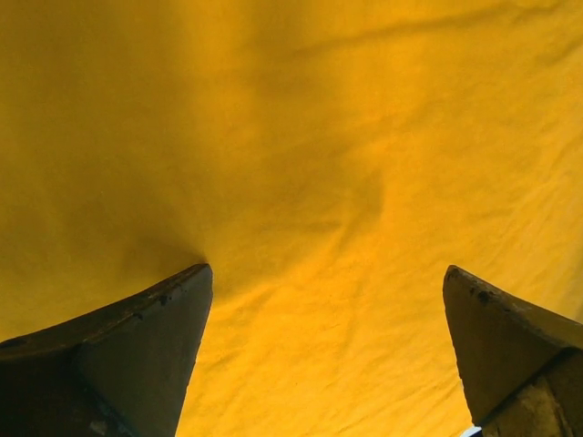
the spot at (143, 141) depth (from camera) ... 126 mm
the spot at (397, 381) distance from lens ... 249 mm
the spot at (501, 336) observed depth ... 92 mm
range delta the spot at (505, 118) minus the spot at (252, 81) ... 54 mm
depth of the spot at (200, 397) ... 185 mm
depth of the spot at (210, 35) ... 119 mm
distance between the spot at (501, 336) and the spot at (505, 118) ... 132 mm
